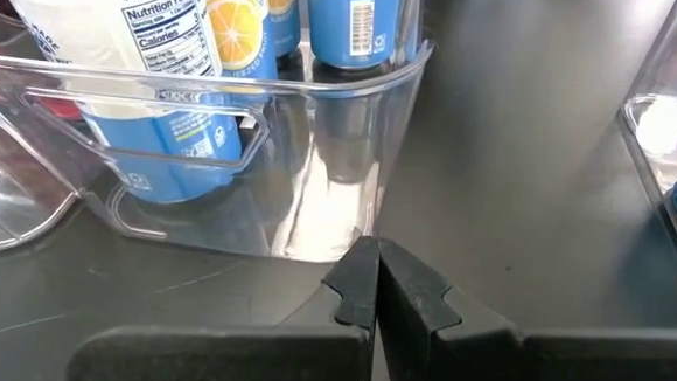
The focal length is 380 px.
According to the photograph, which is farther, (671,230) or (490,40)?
(490,40)

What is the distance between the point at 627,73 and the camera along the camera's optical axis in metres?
0.293

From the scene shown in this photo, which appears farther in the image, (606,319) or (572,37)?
(572,37)

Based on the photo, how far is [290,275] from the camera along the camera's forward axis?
17.9 cm

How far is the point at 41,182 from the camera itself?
0.708 ft

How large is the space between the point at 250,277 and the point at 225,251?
2.0cm

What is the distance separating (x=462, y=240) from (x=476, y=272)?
0.019 m

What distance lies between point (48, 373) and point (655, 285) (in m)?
0.267

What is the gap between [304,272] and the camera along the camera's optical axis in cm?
18.0

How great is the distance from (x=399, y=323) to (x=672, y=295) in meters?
0.170

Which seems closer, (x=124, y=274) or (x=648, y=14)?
(x=124, y=274)

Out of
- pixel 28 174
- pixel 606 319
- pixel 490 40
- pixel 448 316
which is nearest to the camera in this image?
pixel 448 316

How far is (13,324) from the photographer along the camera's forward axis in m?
0.164

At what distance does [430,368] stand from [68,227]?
0.688 feet

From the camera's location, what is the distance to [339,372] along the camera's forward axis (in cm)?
3.5

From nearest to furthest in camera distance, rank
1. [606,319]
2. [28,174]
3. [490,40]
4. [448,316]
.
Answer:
[448,316], [606,319], [28,174], [490,40]

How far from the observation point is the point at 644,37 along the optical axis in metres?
0.329

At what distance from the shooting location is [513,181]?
217 millimetres

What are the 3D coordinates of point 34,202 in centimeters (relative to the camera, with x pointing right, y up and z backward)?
(-16.7, -0.7, -20.7)

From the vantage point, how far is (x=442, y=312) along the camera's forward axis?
0.064 meters

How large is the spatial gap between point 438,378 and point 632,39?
0.399m

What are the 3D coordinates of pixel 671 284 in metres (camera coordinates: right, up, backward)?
(0.156, -0.044, -0.174)

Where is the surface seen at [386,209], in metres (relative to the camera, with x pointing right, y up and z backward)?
(0.026, -0.010, -0.204)
